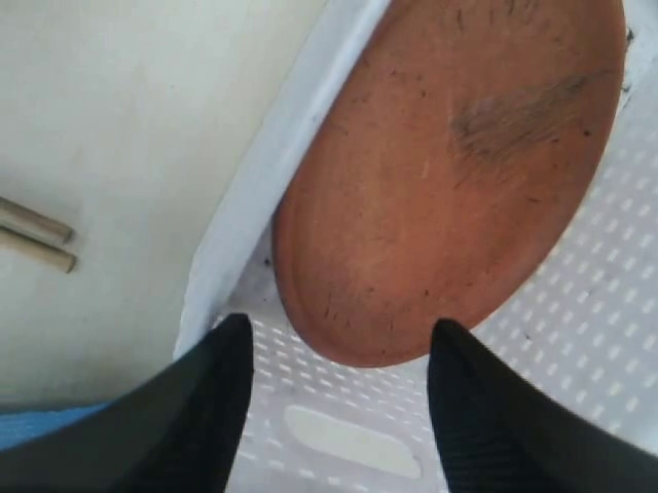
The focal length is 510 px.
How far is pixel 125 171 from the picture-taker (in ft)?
0.584

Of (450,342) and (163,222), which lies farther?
(163,222)

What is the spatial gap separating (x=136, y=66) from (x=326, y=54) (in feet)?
0.271

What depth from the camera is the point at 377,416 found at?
19.3 cm

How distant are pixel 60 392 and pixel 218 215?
95 millimetres

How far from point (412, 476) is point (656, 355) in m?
0.090

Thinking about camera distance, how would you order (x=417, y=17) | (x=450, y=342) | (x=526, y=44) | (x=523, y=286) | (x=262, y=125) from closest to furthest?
(x=450, y=342), (x=417, y=17), (x=526, y=44), (x=262, y=125), (x=523, y=286)

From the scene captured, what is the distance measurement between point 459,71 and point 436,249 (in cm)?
6.6

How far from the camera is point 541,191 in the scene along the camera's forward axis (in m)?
0.204

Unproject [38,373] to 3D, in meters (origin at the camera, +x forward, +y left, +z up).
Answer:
(0.195, 0.110, -0.056)

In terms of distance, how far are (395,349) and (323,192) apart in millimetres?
80

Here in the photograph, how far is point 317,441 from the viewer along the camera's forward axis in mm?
160

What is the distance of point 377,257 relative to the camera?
0.555 feet

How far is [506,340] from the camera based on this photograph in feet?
0.714

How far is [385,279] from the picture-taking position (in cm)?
17.7

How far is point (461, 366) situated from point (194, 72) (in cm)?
13.1

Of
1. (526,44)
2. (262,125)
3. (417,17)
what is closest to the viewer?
(417,17)

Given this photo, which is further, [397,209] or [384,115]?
[397,209]

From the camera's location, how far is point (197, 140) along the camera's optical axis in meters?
0.181

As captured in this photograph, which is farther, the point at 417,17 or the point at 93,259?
the point at 93,259

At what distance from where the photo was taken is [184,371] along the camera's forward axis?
0.087 metres

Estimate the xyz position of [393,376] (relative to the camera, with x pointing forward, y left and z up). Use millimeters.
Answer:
(226, -29, -67)

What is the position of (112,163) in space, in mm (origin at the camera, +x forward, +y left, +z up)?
(176, 74, 22)
